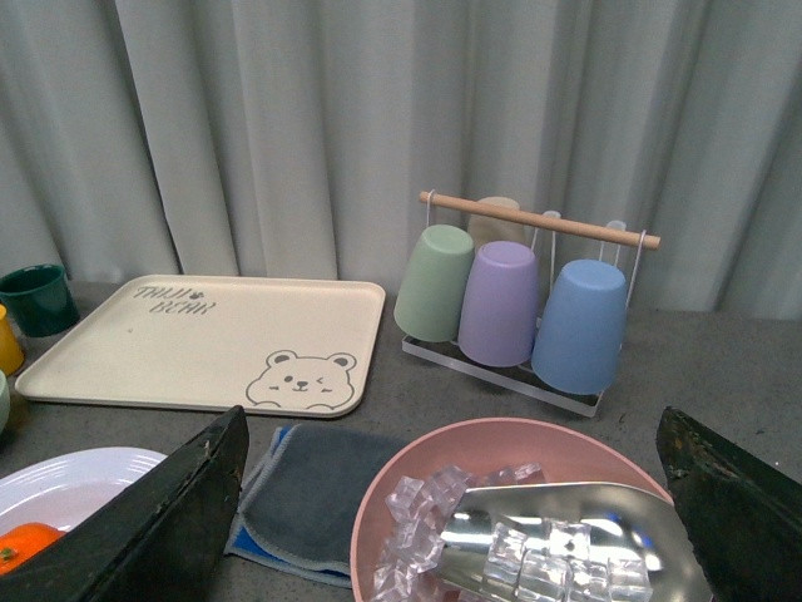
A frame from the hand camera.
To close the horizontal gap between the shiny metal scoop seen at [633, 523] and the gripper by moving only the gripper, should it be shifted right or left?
Right.
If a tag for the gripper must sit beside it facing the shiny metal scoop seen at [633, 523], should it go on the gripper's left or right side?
Right.
